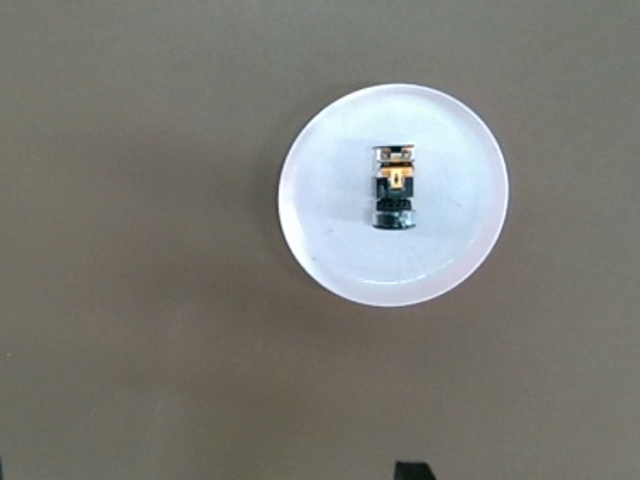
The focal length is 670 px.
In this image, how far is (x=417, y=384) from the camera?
0.619 meters

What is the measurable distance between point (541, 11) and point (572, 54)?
42 mm

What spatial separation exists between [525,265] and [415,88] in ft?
0.600

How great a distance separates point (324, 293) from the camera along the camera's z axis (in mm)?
592

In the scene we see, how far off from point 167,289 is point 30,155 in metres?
0.166

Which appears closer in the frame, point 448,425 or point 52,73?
point 52,73

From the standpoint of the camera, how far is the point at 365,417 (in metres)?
0.627

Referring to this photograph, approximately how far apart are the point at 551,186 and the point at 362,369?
0.742 feet

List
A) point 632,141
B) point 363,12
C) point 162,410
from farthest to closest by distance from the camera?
point 162,410, point 632,141, point 363,12

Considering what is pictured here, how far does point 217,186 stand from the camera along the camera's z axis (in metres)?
0.562

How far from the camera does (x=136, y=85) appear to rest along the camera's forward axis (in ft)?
1.755

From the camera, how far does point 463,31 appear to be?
0.536 metres

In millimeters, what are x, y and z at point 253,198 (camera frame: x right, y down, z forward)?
(-57, -35, 566)

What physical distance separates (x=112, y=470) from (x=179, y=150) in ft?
1.063

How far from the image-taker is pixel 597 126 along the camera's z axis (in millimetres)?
561

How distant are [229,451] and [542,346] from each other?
30.3 centimetres

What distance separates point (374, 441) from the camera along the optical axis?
2.081 feet

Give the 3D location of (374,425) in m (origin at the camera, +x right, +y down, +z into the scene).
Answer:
(0.049, 0.173, 0.630)

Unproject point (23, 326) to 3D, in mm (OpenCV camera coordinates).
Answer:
(-274, 80, 590)

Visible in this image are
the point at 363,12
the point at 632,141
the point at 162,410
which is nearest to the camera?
the point at 363,12

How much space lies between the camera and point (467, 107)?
53.7 centimetres

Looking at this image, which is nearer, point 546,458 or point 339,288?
point 339,288

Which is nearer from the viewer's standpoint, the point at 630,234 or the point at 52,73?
the point at 52,73
